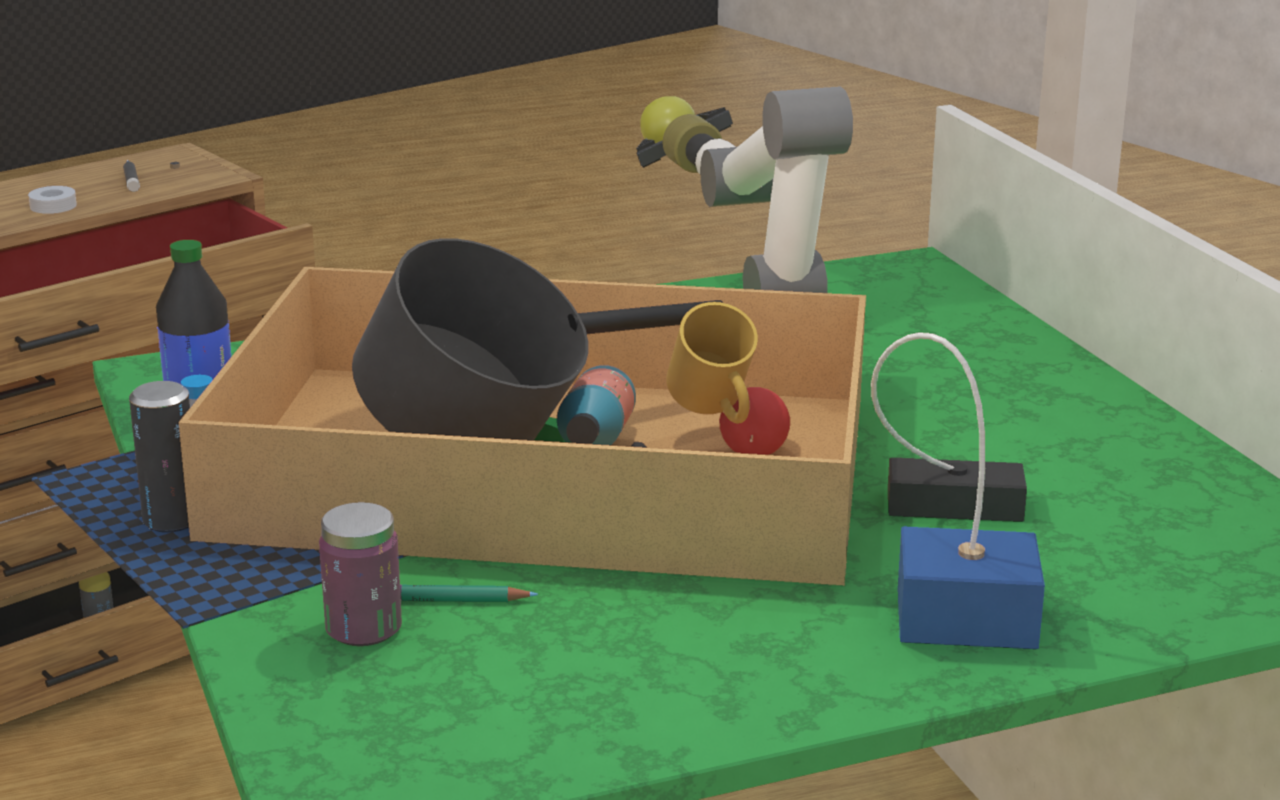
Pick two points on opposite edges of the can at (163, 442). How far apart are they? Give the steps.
True size: about 14.1 cm
Edges: (157, 381), (172, 531)
Size in pixels = sqrt((172 - 157)^2 + (531 - 381)^2) = 151 px
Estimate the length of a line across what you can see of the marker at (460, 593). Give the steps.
True size: about 11.8 cm
Edges: (400, 593), (536, 593)
Size in pixels = 536 - 400 = 136 px
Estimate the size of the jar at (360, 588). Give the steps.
True size: about 12.0 cm
Edges: (356, 503), (363, 645)
Size in pixels = sqrt((363 - 356)^2 + (645 - 503)^2) = 142 px
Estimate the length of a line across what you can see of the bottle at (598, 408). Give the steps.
True size: about 6.1 cm
Edges: (569, 392), (624, 423)
Size in pixels = sqrt((624 - 569)^2 + (423 - 392)^2) = 63 px
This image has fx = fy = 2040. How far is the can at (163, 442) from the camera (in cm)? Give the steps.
Distance = focal length * true size / size in pixels = 2040 * 14.1 / 151 = 190.5 cm
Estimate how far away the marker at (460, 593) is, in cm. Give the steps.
Distance = focal length * true size / size in pixels = 2040 * 11.8 / 136 = 177.0 cm
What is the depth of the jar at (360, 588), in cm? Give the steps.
Distance = focal length * true size / size in pixels = 2040 * 12.0 / 142 = 172.4 cm
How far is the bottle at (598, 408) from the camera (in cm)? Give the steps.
Distance = focal length * true size / size in pixels = 2040 * 6.1 / 63 = 197.5 cm
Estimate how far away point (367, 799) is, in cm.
151.6
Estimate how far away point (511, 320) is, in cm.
203.9
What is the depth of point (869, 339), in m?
2.328
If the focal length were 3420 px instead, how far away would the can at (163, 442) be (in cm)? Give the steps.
Distance = focal length * true size / size in pixels = 3420 * 14.1 / 151 = 319.4 cm
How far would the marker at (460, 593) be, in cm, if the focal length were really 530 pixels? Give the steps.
Distance = focal length * true size / size in pixels = 530 * 11.8 / 136 = 46.0 cm
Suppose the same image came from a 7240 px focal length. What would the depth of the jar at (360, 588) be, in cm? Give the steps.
Distance = focal length * true size / size in pixels = 7240 * 12.0 / 142 = 611.8 cm
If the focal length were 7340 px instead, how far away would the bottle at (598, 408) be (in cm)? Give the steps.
Distance = focal length * true size / size in pixels = 7340 * 6.1 / 63 = 710.7 cm
